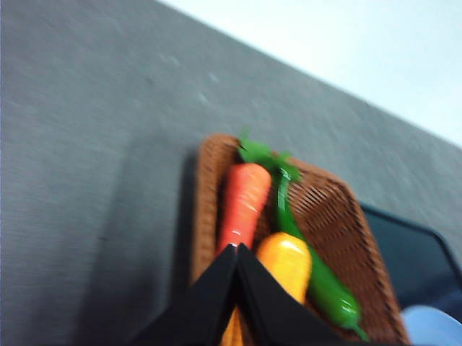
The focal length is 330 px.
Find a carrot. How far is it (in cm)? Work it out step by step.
Pixel: (245, 205)
Edges: (224, 207), (260, 212)
Size in the image = sqrt((260 - 224)^2 + (212 - 207)^2) = 36 px
Actual size: about 3.4 cm
Depth = focal length * actual size / size in the image = 330 * 3.4 / 36 = 31.2 cm
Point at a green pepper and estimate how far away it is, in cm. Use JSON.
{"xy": [317, 289], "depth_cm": 30.5}
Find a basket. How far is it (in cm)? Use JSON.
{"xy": [332, 217], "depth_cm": 38.2}
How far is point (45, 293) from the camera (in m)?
0.23
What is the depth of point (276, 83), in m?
0.65
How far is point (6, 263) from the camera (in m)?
0.23
